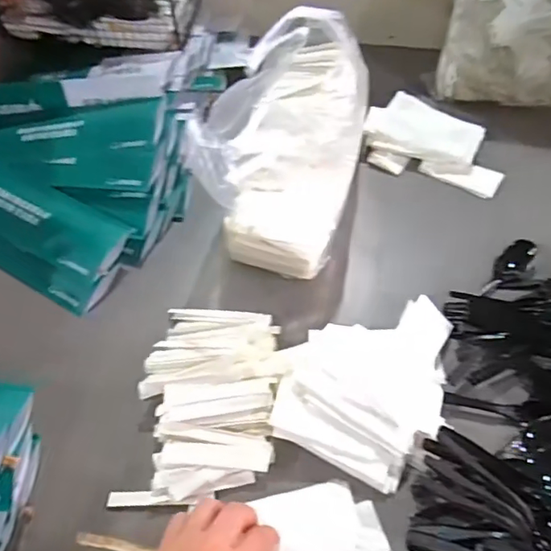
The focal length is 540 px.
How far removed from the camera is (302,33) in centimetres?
56.2

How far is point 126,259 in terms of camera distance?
60.0 cm

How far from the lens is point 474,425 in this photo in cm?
51.3

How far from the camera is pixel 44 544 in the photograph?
44.1cm

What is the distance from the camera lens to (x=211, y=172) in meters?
0.502

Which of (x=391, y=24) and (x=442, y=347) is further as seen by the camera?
(x=391, y=24)

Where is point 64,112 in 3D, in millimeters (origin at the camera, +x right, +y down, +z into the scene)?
(-261, -201, 668)

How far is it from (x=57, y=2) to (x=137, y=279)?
0.403m

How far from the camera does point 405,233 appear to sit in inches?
25.36

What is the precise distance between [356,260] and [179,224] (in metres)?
0.212

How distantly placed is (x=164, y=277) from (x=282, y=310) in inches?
5.36

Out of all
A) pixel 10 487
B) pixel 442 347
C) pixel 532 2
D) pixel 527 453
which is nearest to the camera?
pixel 10 487

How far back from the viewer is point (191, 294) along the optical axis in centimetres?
59.0

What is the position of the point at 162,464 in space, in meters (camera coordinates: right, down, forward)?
(-0.099, 0.166, 0.469)

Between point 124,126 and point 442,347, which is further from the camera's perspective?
point 124,126

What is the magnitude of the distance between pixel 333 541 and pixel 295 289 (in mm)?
263

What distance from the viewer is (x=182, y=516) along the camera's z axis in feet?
1.338

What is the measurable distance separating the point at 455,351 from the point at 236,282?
24.0 cm

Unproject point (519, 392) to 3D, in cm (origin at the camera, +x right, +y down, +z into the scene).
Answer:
(23.2, 11.2, 52.4)

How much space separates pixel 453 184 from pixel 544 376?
270 millimetres

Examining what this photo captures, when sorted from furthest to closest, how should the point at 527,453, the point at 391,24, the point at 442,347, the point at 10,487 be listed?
the point at 391,24, the point at 442,347, the point at 527,453, the point at 10,487

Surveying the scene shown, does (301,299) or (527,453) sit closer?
(527,453)

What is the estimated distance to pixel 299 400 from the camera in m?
0.471
